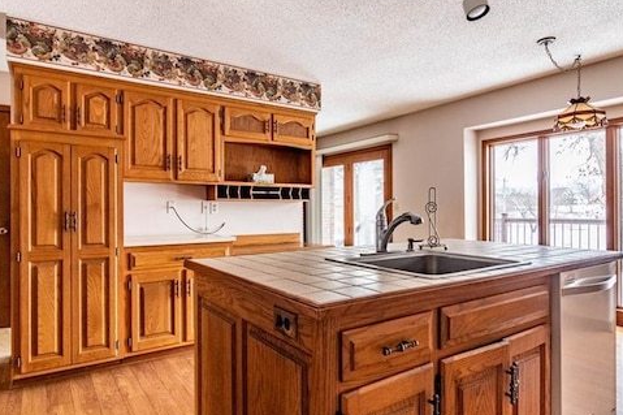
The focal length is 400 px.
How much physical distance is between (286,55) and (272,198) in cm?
137

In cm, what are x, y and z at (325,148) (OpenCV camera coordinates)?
(23, -101, 693)

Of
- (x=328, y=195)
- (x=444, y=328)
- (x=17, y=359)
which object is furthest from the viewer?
(x=328, y=195)

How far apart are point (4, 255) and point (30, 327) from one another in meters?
1.64

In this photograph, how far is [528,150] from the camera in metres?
4.73

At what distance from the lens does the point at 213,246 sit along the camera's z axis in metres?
3.29

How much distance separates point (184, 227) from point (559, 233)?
3971 mm

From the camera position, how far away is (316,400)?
1039mm

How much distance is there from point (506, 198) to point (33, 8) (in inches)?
196

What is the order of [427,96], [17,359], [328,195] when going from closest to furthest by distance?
[17,359], [427,96], [328,195]

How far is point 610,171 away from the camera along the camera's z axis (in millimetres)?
4016

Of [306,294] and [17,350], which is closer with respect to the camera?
[306,294]

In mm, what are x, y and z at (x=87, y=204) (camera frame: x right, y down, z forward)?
(-1623, -17, 2801)

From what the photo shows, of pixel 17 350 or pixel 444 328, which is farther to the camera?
pixel 17 350

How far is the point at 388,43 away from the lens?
3.26m

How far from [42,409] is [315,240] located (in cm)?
534

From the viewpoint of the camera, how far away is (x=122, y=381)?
8.71 ft

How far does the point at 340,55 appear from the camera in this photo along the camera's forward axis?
347 centimetres

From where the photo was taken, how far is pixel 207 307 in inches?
63.7

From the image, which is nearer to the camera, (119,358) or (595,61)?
(119,358)

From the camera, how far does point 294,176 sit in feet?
14.4

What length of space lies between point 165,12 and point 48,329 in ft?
7.54

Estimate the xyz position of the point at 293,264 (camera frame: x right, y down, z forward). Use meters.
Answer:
(-0.08, 0.24, 1.67)
